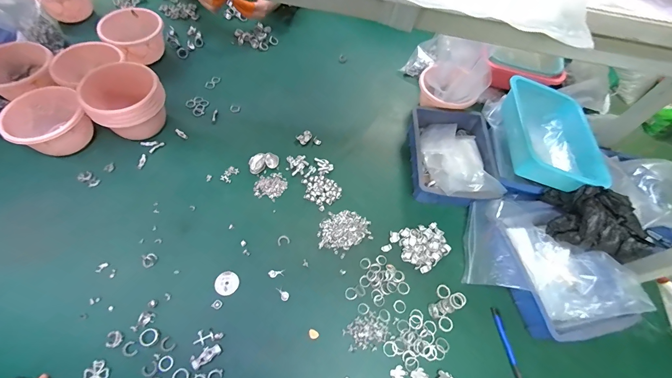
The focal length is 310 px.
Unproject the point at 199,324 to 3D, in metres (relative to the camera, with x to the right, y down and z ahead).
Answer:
(-0.236, 0.235, 0.537)

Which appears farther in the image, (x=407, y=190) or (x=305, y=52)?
(x=305, y=52)

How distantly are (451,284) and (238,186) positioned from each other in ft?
1.609

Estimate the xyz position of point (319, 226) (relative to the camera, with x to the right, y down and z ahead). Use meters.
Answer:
(-0.035, 0.079, 0.648)

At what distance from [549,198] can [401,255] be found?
0.325 meters

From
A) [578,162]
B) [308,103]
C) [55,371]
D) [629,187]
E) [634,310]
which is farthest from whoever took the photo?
[308,103]

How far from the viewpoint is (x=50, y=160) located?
66.7 centimetres

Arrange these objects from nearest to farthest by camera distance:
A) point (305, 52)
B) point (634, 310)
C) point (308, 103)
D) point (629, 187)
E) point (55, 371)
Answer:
1. point (55, 371)
2. point (634, 310)
3. point (629, 187)
4. point (308, 103)
5. point (305, 52)

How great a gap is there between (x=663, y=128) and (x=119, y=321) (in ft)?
8.664

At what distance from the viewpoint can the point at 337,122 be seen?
801 mm

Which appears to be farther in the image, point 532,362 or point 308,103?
point 308,103

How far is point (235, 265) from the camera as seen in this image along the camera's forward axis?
0.598 metres

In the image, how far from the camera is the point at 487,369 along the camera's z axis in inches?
21.11

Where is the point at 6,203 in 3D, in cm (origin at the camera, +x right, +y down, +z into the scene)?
(-66.1, 3.0, 62.3)

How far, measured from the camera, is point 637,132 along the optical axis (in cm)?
191.2

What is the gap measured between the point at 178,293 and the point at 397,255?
41.7 cm

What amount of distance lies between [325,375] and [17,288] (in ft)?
1.863

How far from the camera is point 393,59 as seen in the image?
939 mm

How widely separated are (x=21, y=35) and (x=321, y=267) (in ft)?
3.073

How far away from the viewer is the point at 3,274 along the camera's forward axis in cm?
56.6

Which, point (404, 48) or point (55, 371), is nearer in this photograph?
point (55, 371)

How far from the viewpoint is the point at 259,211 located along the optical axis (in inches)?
26.01

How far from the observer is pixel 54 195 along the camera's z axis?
63.7 centimetres
